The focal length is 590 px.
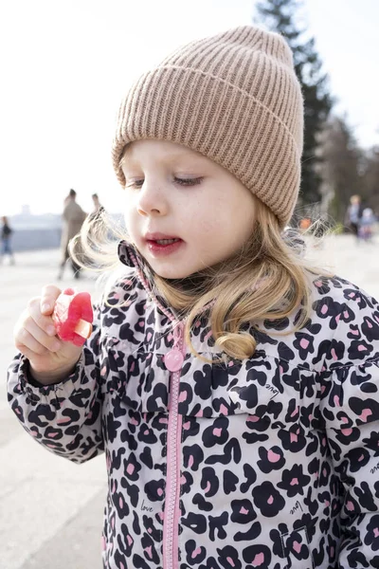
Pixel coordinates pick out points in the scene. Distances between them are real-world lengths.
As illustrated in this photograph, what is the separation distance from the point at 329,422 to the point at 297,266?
1.30ft

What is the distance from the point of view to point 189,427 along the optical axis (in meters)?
1.31

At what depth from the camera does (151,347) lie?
1.45 metres

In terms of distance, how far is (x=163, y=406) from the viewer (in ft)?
4.37

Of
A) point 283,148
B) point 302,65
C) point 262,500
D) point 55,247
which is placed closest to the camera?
point 262,500

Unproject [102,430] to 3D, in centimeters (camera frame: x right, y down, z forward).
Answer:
(-23, 38, 155)

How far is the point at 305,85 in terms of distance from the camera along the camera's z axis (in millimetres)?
36406

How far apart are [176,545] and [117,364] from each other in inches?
17.2

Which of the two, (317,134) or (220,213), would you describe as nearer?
(220,213)

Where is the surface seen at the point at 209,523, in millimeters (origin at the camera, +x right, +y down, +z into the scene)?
(44, 509, 1267)

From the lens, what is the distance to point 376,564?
4.04 feet

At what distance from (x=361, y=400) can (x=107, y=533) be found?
0.72 metres

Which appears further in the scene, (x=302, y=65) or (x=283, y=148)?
(x=302, y=65)

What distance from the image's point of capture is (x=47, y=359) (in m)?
1.36

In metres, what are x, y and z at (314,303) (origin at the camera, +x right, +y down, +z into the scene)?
(0.29, 0.05, 1.38)

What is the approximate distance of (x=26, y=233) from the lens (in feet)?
72.4

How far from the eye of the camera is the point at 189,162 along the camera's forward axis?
4.54 ft

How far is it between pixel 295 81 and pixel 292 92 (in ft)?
0.22

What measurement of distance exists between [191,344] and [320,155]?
4321 centimetres

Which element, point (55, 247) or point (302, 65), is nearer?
point (55, 247)

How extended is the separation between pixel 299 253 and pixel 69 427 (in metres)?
0.74

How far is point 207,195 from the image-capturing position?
1.36 meters

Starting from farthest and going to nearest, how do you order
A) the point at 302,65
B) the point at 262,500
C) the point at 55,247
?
the point at 302,65 → the point at 55,247 → the point at 262,500
